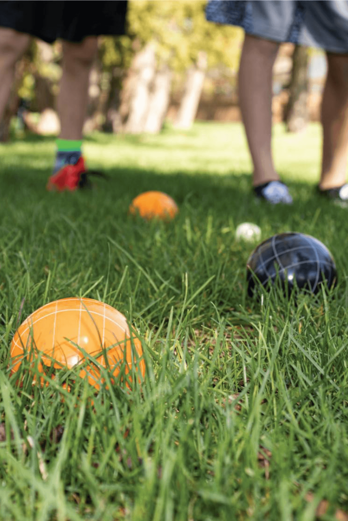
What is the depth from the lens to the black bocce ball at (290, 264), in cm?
182.4
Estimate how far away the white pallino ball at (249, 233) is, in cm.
252.0
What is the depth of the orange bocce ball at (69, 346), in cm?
126.9
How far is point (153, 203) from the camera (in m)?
3.010
